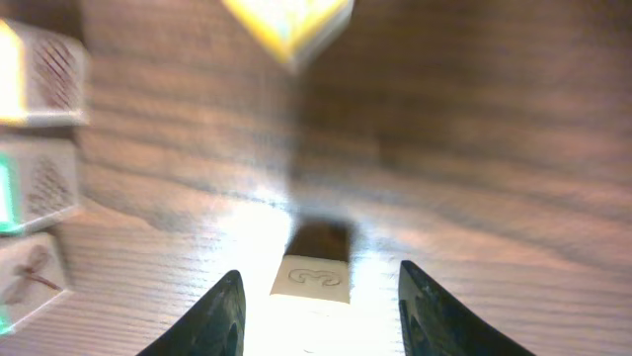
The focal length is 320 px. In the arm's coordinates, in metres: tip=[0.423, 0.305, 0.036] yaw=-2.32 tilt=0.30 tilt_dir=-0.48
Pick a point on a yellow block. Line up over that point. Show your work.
Yellow block: pixel (16, 57)
Spot straight below the gripper: (321, 244)
Error right in the picture ≈ -0.097 m
Error up in the picture ≈ 0.071 m
Picture right, in the arm's axes = (cos(yaw), sin(yaw)) = (cos(-2.32), sin(-2.32)) = (-0.681, -0.732)
Picture up, in the arm's axes = (-sin(yaw), cos(yaw)) = (0.732, -0.681)
Move = error right × picture right + error up × picture up = -0.097 × (-0.681, -0.732) + 0.071 × (0.732, -0.681) = (0.118, 0.023) m
Target = tip + move = (0.423, 0.305) + (0.118, 0.023) = (0.541, 0.328) m
Length of the move = √(0.118² + 0.023²) = 0.120 m
Lined up before the move (within 0.02 m)? 0.120 ≥ 0.02, so no
